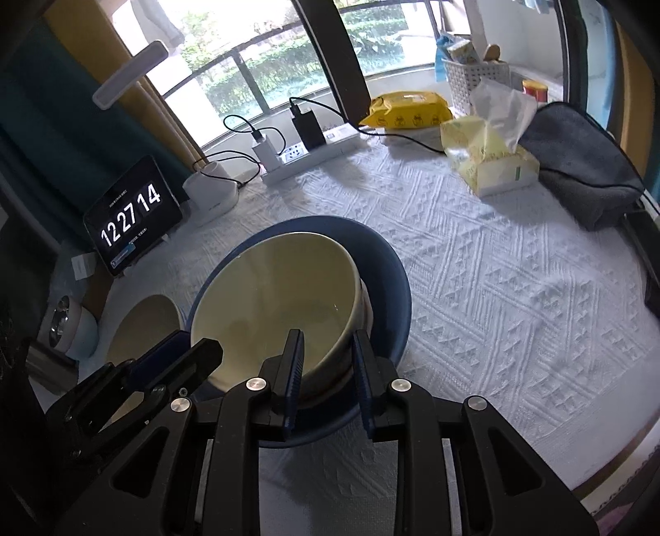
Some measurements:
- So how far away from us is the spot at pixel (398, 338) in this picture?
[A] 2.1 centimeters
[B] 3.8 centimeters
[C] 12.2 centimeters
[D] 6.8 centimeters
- C
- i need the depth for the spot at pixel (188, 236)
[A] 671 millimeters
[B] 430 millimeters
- B
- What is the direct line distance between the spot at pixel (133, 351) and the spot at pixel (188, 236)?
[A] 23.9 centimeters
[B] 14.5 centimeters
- A
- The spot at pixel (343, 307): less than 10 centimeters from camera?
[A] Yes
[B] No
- B
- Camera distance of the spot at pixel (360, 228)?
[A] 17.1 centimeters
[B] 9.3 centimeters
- A
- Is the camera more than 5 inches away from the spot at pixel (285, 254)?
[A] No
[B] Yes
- B
